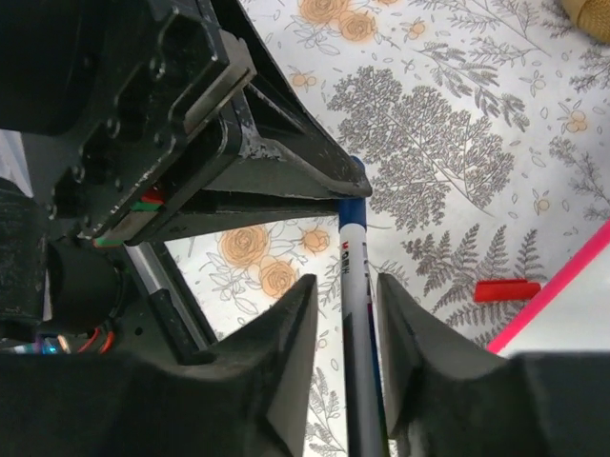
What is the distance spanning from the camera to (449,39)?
31.8 centimetres

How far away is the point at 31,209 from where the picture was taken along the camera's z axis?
24.1 centimetres

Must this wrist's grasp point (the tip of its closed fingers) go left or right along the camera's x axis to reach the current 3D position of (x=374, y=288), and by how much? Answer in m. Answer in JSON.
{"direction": "right", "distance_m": 0.034}

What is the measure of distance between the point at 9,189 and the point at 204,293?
0.446 feet

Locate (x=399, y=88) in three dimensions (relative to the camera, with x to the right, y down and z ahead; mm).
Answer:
(75, -111, 319)

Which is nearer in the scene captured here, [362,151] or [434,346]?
[434,346]

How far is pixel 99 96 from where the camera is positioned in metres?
0.10

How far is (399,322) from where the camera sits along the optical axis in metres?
0.09

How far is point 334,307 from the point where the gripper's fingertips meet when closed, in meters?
0.14

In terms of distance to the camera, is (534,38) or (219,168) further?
(534,38)

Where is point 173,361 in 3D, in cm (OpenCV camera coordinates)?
(-9.2, 9.5, 30.2)

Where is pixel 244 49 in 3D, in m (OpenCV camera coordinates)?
(-0.013, -0.038, 0.089)

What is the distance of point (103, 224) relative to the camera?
4.29 inches

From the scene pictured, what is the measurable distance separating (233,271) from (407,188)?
143 millimetres

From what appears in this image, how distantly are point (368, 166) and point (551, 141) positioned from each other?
13.1cm

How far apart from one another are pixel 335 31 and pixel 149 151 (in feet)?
1.00

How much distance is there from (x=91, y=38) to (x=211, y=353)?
0.235ft

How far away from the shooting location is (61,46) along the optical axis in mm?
91

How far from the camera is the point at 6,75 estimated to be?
89 millimetres

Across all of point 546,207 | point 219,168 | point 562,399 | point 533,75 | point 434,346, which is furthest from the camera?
point 533,75

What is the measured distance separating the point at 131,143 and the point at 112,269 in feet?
0.83

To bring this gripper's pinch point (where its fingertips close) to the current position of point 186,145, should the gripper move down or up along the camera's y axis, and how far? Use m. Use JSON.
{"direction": "up", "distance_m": 0.038}

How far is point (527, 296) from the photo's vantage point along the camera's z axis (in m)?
0.25

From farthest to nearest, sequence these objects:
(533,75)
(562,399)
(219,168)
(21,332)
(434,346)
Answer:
1. (533,75)
2. (21,332)
3. (219,168)
4. (434,346)
5. (562,399)

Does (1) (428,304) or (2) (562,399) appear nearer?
(2) (562,399)

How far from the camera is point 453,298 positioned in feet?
0.87

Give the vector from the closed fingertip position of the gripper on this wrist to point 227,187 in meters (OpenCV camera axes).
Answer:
(-0.035, -0.031, -0.035)
